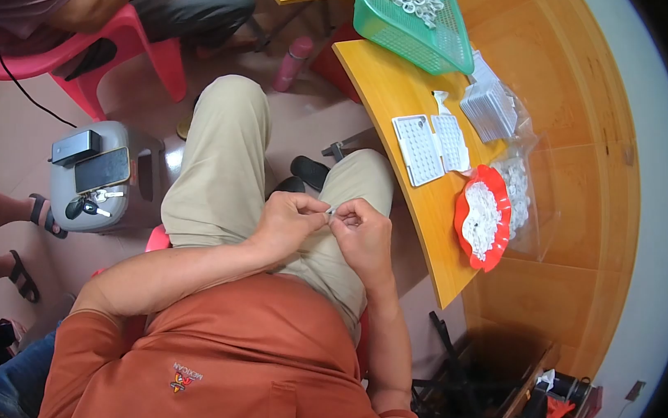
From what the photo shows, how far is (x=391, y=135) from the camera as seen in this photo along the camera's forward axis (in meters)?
0.440

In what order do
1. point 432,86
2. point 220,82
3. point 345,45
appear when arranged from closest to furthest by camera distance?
point 220,82, point 345,45, point 432,86

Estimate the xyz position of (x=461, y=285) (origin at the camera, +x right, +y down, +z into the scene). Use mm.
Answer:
(310, 179, 533)

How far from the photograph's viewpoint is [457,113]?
1.814ft

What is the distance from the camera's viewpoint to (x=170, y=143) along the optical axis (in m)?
0.701

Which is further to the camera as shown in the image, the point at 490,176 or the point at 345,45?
the point at 490,176

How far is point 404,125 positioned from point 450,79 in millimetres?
272

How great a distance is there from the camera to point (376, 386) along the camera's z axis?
35.6cm

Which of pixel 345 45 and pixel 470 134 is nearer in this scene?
pixel 345 45

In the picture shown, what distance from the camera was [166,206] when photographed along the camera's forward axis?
12.14 inches

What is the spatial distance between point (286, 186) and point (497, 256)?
2.282ft

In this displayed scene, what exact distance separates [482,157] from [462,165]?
0.133 metres

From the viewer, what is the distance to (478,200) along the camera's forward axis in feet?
1.722

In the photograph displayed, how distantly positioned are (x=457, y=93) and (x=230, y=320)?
2.247 feet

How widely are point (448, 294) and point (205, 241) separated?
512mm

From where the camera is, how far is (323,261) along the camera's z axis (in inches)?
17.81

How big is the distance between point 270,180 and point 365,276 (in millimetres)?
618

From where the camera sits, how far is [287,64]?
0.686 metres

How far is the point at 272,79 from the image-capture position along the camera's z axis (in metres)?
0.880

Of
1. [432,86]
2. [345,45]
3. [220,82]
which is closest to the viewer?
[220,82]

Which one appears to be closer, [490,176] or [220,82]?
[220,82]

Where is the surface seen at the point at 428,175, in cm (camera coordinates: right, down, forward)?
(18.6, -6.6, 46.9)

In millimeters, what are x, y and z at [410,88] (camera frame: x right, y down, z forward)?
(169, -254, 477)
